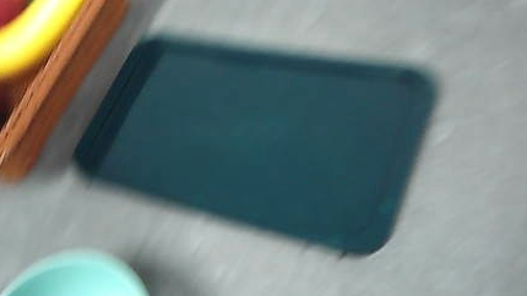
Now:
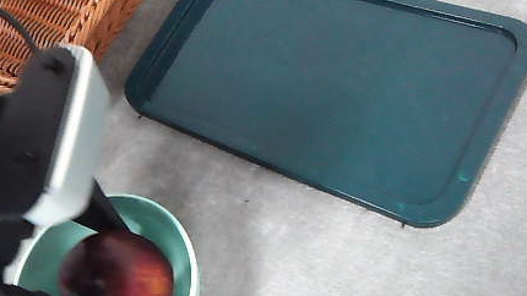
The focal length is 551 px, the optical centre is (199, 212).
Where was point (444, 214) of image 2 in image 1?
[376, 242]
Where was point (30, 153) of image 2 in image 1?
moved
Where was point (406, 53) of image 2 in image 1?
[323, 104]
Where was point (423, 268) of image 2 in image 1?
[363, 294]
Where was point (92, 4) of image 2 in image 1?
[34, 87]
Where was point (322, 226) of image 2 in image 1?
[268, 267]
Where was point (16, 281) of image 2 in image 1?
out of view
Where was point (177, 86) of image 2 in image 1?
[120, 154]
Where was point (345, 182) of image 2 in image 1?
[283, 224]
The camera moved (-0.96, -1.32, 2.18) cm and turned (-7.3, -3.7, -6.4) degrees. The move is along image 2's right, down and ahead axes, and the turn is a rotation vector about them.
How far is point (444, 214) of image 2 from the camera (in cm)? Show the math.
In image 1: (376, 242)
Lens distortion: small
With the camera's turn undone = (376, 242) rotated by (7.3, 3.7, 6.4) degrees = (415, 194)
Shift in x = 415 − 444 = -29 px
Pixels from centre = 415 − 199 = 216 px
Depth = (focal length × move right − pixels from centre × move ahead) ÷ shift = (551 × (-0.96) − 216 × 2.18) ÷ (-29) = (-528.96 − 470.88) ÷ (-29) = -999.84 ÷ (-29) = 34.5 cm
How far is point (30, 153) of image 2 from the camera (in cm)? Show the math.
In image 1: it moved, so can't triangulate
Depth ≈ 20.1 cm
